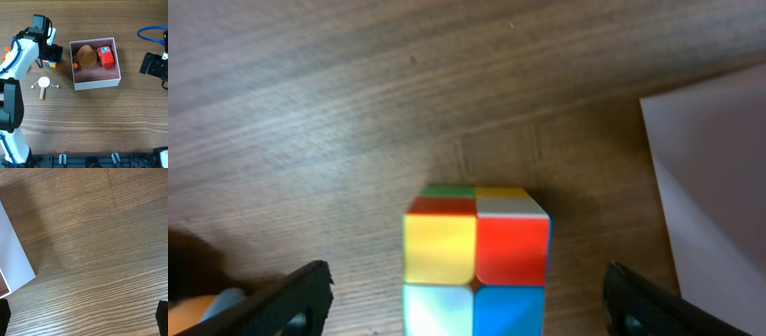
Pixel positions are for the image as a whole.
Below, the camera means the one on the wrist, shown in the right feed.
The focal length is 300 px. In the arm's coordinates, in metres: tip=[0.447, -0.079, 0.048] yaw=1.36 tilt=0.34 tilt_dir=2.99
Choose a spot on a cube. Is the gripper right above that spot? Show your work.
Cube: pixel (477, 248)
Spot straight below the gripper: (465, 263)
Gap right in the picture ≈ 0.004 m
Gap up in the picture ≈ 0.006 m
Picture right, in the arm's axes = (cos(yaw), sin(yaw)) = (cos(1.36), sin(1.36)) = (0.209, 0.978)
Picture up, in the arm's axes = (-sin(yaw), cos(yaw)) = (-0.978, 0.209)
Move = gap right * picture right + gap up * picture up = 0.004 * (0.209, 0.978) + 0.006 * (-0.978, 0.209) = (-0.005, 0.005) m
New position = tip + move = (0.447, -0.079) + (-0.005, 0.005) = (0.442, -0.074) m
Length of the move = sqrt((-0.005)^2 + 0.005^2) = 0.007 m
Lined up (within 0.02 m)? 0.007 < 0.02, so yes
